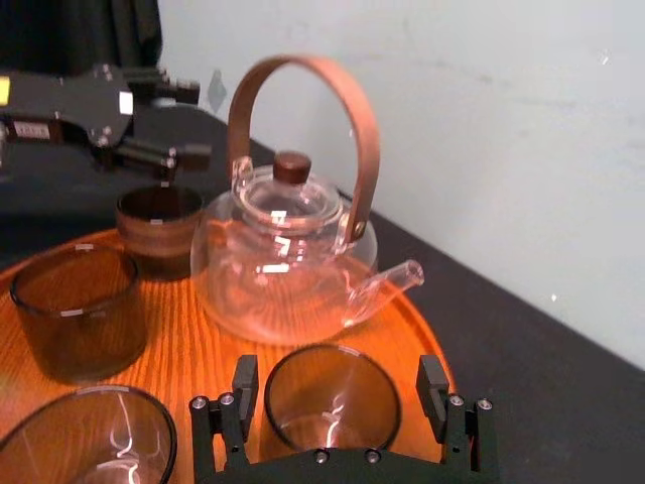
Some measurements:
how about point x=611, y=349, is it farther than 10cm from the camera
yes
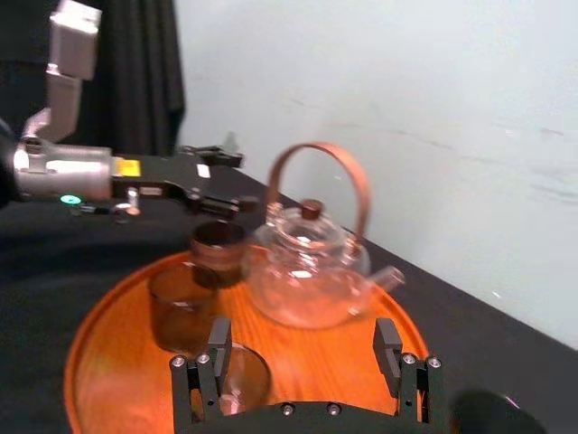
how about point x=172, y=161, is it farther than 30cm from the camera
yes
